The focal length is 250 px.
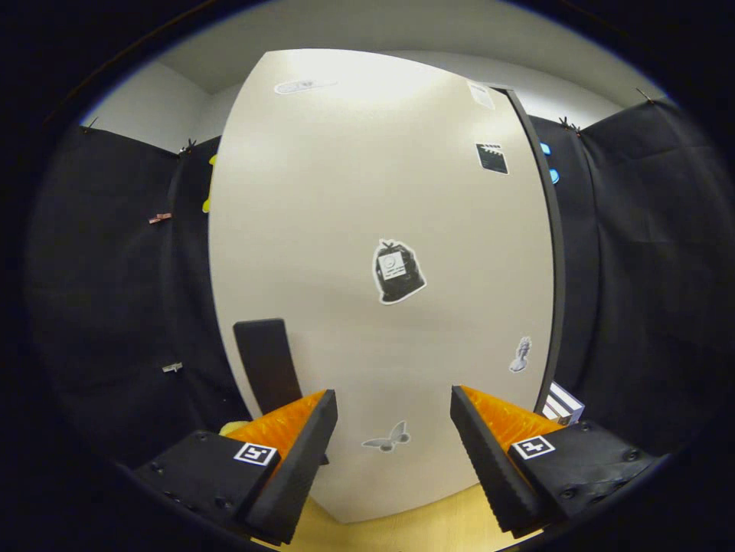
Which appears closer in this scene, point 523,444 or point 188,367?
point 523,444

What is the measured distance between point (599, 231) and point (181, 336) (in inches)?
67.75

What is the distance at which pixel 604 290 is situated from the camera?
0.660 m

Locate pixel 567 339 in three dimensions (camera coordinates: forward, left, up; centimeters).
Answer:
(71.0, -76.3, -27.4)

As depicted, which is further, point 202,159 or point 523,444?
point 202,159

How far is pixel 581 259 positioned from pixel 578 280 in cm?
9.6

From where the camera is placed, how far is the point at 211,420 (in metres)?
0.716

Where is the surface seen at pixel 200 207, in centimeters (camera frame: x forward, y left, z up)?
(77.3, 64.7, 30.4)

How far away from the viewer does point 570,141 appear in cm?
66.4

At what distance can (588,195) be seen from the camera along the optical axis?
672 millimetres

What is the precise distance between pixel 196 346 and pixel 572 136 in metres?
1.868

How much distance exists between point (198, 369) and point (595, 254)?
163.8cm

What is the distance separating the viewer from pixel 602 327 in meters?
0.652

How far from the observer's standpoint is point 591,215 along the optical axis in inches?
26.60

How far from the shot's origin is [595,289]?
0.689 meters

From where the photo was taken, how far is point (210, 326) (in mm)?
758

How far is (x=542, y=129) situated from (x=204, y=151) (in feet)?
4.680

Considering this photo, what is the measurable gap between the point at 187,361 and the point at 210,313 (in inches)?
10.80

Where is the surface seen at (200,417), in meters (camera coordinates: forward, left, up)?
(0.697, 0.713, -0.645)

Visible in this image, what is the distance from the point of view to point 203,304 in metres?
0.763
